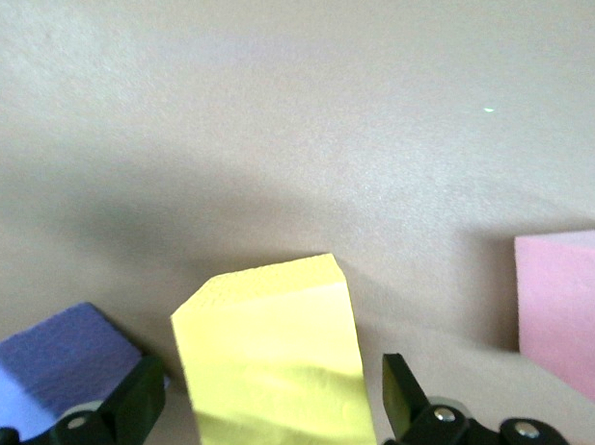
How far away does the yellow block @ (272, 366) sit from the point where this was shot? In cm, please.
11.4 cm
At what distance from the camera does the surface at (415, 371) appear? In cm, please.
18.0 cm
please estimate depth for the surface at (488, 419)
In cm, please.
18.2 cm
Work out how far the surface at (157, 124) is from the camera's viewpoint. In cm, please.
17.3 cm
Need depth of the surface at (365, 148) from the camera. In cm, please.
17.3 cm
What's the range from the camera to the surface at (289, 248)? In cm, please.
17.7 cm
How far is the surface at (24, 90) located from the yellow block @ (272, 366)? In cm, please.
17.0 cm
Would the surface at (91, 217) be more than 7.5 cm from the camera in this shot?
yes
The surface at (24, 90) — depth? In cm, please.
17.3 cm
